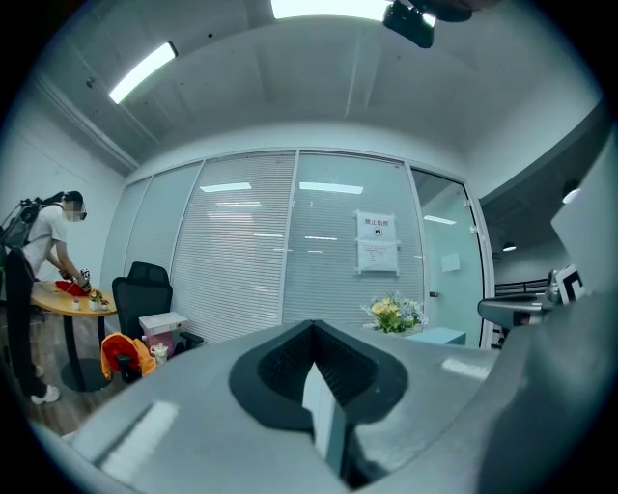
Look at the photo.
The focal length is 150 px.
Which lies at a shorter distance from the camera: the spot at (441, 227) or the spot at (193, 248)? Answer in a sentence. Between the spot at (441, 227) and the spot at (193, 248), the one more in the foreground is the spot at (193, 248).
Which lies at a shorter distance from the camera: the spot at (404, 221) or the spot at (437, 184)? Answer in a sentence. Between the spot at (404, 221) and the spot at (437, 184), the one more in the foreground is the spot at (404, 221).
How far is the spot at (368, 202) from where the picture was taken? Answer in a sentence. The camera sees the spot at (368, 202) at a depth of 1107 mm.
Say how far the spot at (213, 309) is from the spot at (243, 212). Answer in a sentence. distance from the spot at (213, 309) to the spot at (243, 212) is roughly 795 mm
